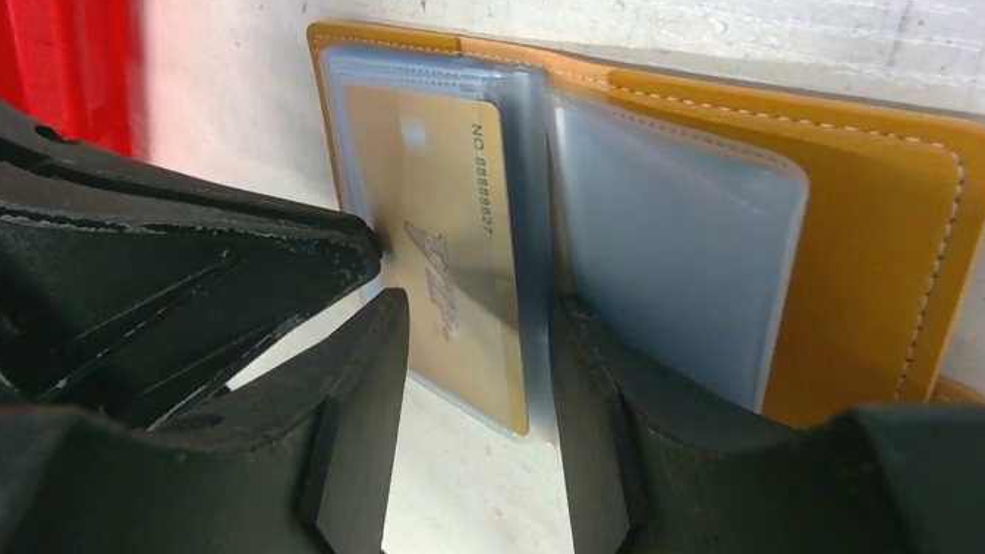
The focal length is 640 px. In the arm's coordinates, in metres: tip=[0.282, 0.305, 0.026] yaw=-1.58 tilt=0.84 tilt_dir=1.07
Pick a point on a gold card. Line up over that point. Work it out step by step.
Gold card: at (428, 142)
Going straight down, the gripper lands at: (490, 296)
Gap right in the image ≈ -0.020 m
Gap up in the image ≈ 0.034 m
Image right, in the arm's axes = (cos(yaw), sin(yaw)) = (cos(-1.58), sin(-1.58)) = (-0.009, -1.000)
Image up, in the arm's axes = (-sin(yaw), cos(yaw)) = (1.000, -0.009)
Move = gap right × image right + gap up × image up = -0.020 × (-0.009, -1.000) + 0.034 × (1.000, -0.009) = (0.034, 0.020) m
New position = tip + move = (0.282, 0.305) + (0.034, 0.020) = (0.316, 0.325) m
Distance to move = √(0.034² + 0.020²) = 0.039 m
Already lined up (within 0.02 m)? 0.039 ≥ 0.02, so no
